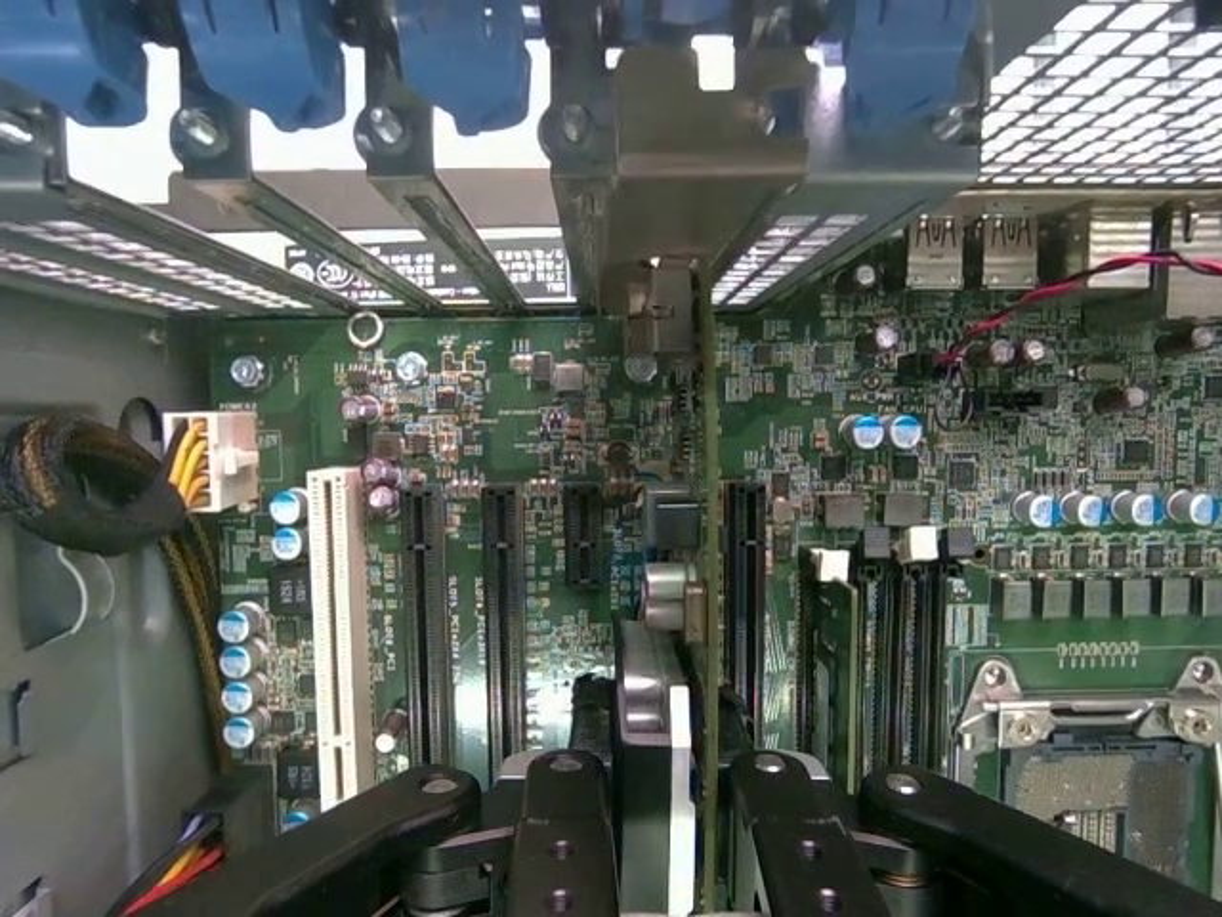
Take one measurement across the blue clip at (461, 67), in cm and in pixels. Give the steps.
Real size ≈ 1.2 cm
Edges: (403, 67), (529, 67)
Apparent size = 529 − 403 = 126 px
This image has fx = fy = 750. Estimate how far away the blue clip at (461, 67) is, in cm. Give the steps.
Distance = focal length × real size ÷ apparent size = 750 × 1.2 ÷ 126 = 7.1 cm
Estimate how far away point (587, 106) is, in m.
0.081
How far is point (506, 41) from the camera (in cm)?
7.1
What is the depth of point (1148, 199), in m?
0.157
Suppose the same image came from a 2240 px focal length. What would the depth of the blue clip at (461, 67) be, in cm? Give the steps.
Distance = focal length × real size ÷ apparent size = 2240 × 1.2 ÷ 126 = 21.3 cm
